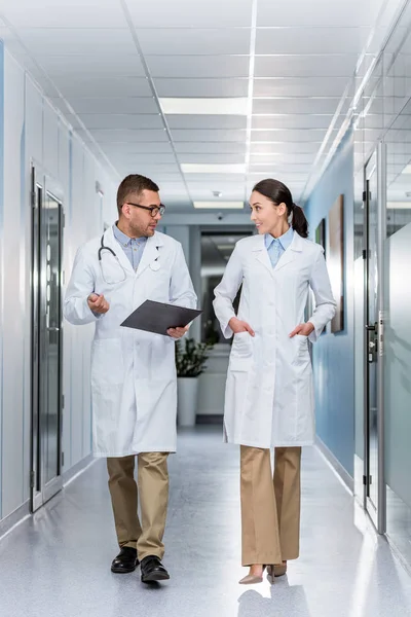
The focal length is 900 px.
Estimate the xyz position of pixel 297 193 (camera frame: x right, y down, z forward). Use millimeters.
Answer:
(968, -1206, 9484)

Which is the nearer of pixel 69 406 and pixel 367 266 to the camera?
pixel 367 266

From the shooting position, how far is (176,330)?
135 inches

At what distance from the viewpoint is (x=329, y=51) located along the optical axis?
467 centimetres

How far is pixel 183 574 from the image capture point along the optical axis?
3.60m

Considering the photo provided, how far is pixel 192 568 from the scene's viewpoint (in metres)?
3.70

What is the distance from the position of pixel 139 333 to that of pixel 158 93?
2.49m

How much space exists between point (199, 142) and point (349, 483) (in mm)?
2842

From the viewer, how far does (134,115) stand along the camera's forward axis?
6105 mm

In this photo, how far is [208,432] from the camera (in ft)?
32.5

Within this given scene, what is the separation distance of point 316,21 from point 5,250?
1865mm

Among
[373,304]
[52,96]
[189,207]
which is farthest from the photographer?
[189,207]

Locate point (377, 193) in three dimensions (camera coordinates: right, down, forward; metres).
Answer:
(0.85, -0.57, 4.45)

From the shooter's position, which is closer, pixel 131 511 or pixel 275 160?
pixel 131 511

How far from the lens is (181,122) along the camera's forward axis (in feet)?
20.7

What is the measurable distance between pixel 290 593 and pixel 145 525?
1.94ft

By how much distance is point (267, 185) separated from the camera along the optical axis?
348cm

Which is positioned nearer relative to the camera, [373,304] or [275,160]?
[373,304]

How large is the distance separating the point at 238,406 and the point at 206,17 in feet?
6.18

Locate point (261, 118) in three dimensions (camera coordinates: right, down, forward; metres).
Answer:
(0.38, -1.29, 6.15)

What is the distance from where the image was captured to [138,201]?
3.57 m

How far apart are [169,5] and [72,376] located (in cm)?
314

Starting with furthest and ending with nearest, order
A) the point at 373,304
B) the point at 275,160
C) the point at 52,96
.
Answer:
the point at 275,160, the point at 52,96, the point at 373,304
